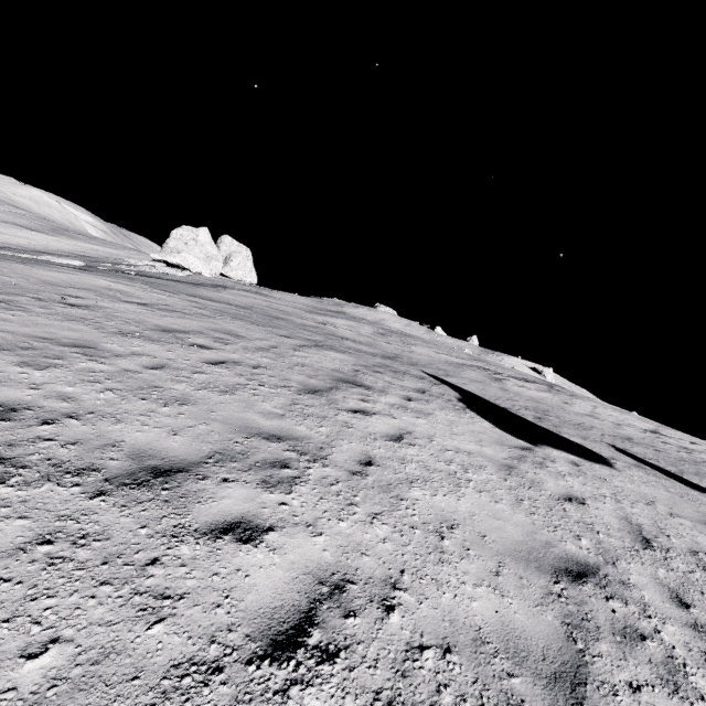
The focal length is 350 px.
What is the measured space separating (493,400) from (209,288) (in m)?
18.4

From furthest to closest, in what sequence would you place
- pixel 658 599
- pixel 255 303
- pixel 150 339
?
pixel 255 303, pixel 150 339, pixel 658 599

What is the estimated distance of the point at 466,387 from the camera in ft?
45.5

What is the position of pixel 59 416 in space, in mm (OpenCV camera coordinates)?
(-3474, 750, 4172)

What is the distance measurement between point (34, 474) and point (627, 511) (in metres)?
8.76

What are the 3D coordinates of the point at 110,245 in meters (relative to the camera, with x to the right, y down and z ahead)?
(-35.11, -15.60, 51.19)

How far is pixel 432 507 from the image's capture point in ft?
15.2

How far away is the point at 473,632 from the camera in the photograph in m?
3.01

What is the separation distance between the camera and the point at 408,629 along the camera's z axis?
9.37 feet

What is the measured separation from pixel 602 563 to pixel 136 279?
16.9 m

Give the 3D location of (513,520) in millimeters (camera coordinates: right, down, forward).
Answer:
(2250, 2343, 4949)

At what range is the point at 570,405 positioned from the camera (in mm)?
16688

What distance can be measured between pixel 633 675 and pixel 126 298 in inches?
507

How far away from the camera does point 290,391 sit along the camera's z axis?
285 inches

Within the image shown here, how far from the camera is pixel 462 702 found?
245 cm

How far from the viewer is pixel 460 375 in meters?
16.2

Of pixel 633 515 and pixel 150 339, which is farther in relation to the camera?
pixel 150 339

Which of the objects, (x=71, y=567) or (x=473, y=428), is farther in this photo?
(x=473, y=428)

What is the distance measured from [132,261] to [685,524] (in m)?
45.7

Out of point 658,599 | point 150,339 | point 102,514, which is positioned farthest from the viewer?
point 150,339

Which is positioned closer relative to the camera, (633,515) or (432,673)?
(432,673)

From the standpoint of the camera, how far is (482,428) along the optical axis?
8.77 m

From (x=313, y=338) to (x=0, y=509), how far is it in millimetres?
11374
